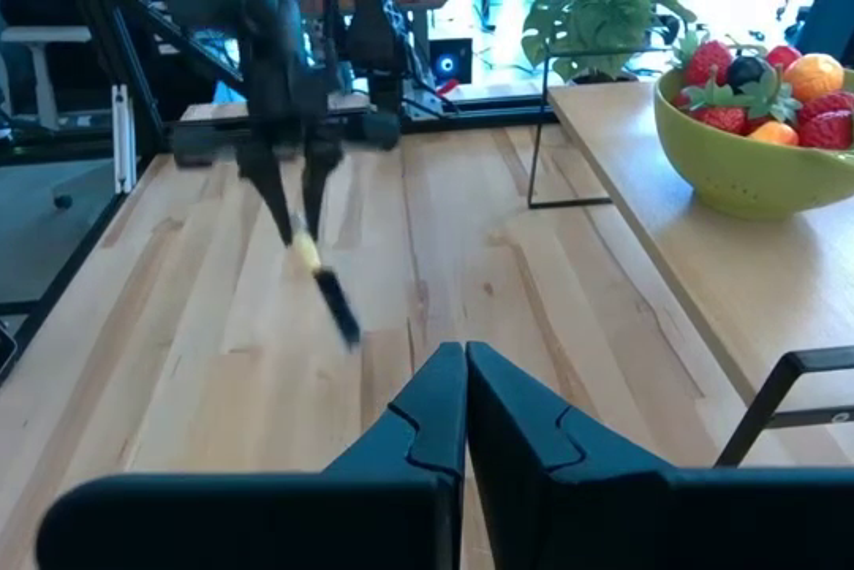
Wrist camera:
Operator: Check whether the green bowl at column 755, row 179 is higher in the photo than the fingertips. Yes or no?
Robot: yes
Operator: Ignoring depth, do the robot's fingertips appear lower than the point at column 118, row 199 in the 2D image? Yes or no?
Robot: yes
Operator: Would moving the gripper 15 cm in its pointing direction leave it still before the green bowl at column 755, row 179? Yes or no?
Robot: yes
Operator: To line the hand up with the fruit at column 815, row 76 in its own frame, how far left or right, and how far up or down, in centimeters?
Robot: right 21.2 cm; up 6.4 cm
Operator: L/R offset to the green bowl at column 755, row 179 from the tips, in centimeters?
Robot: right 17.6 cm
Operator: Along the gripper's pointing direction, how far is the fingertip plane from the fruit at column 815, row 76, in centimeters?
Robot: roughly 21.7 cm
